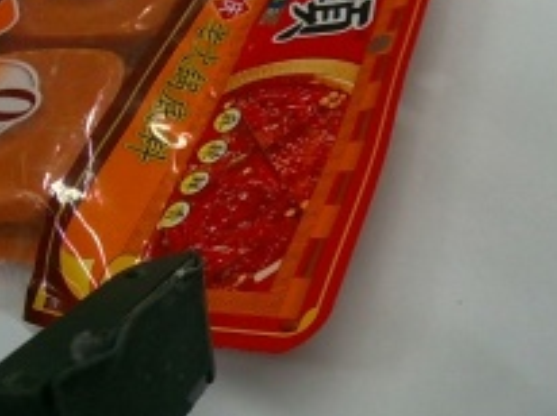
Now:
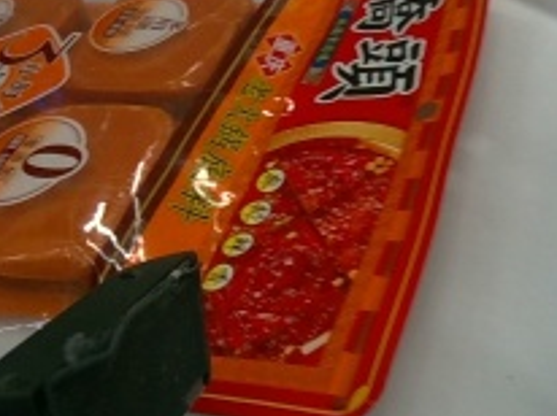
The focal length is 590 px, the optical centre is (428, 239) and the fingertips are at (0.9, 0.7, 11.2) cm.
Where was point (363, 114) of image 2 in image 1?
[318, 51]
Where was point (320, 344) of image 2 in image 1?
[272, 271]
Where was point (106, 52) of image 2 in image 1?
out of view
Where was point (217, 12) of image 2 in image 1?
out of view
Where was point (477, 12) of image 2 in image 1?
out of view
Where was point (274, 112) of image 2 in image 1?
[231, 55]
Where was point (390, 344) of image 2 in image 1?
[339, 269]
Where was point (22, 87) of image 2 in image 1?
out of view
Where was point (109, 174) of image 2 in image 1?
[62, 116]
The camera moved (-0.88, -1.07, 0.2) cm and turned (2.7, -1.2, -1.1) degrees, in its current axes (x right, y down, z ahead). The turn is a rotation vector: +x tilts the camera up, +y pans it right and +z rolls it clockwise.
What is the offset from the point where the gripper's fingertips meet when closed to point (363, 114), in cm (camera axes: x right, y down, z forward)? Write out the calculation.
In image 1: (318, 51)
Lens distortion: small
With the camera's turn undone = (318, 51) rotated by (-2.7, 1.2, 1.1) degrees = (335, 80)
Parallax in y = 80 - 114 = -34 px
Pixels from centre = 80 - 239 = -159 px
Depth = (focal length * move down - pixels from centre * move ahead) / parallax = (590 * (-1.07) - (-159) * 0.2) / (-34) = (-631.3 - (-31.8)) / (-34) = -599.5 / (-34) = 17.6 cm
Right of the camera = (x - centre x) * depth / focal length = (363 - 428) * 17.6 / 590 = -1.9 cm
Down from the camera = (y - centre y) * depth / focal length = (114 - 239) * 17.6 / 590 = -3.7 cm
Offset = (right, down, depth) - fingertips = (-1.9, -3.7, 17.6) - (0.9, 0.7, 11.2) = (-2.8, -4.4, 6.4) cm
Between the fingers? no
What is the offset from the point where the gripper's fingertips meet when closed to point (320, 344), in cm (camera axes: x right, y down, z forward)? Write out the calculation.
In image 1: (272, 271)
Lens distortion: small
With the camera's turn undone = (272, 271) rotated by (-2.7, 1.2, 1.1) degrees = (284, 296)
Parallax in y = 296 - 344 = -48 px
Pixels from centre = 296 - 239 = 57 px
Depth = (focal length * move down - pixels from centre * move ahead) / parallax = (590 * (-1.07) - 57 * 0.2) / (-48) = (-631.3 - 11.4) / (-48) = -642.7 / (-48) = 13.4 cm
Right of the camera = (x - centre x) * depth / focal length = (320 - 428) * 13.4 / 590 = -2.5 cm
Down from the camera = (y - centre y) * depth / focal length = (344 - 239) * 13.4 / 590 = 2.4 cm
Offset = (right, down, depth) - fingertips = (-2.5, 2.4, 13.4) - (0.9, 0.7, 11.2) = (-3.4, 1.7, 2.2) cm
Between the fingers? no
